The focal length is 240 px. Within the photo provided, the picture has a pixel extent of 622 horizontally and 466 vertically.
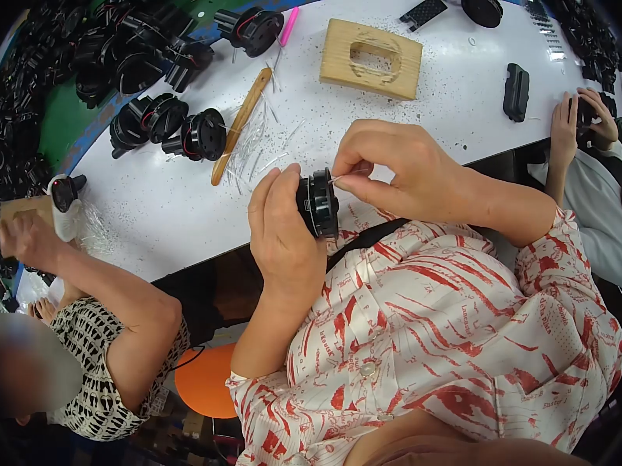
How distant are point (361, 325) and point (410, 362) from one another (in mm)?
68

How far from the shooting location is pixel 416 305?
178mm

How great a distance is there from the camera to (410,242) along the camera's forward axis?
256mm

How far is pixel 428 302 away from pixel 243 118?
299mm

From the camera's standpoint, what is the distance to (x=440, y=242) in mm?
246

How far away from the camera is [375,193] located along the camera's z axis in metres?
0.182

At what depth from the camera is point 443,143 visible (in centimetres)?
30.2

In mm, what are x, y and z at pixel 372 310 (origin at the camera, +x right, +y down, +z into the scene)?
(55, 70, 201)

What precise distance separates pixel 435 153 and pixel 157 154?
0.361 metres

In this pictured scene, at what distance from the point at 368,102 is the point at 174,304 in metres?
0.419

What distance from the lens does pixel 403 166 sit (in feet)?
0.491

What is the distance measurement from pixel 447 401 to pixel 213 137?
0.355 metres

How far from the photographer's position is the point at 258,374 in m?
0.290

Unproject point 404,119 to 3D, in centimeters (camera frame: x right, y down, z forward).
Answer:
(13.0, -15.9, 28.8)

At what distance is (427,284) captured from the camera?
18.1 centimetres

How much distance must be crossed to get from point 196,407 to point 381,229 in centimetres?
85.0

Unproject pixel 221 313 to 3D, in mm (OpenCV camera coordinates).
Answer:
(-281, 251, 679)

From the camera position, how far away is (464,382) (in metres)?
0.112
